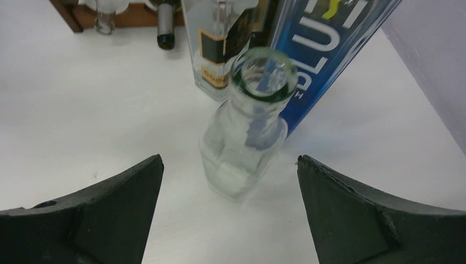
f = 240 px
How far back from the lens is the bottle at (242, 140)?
Somewhere near 140 mm.
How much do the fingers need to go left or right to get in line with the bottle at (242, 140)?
Probably 8 mm right.
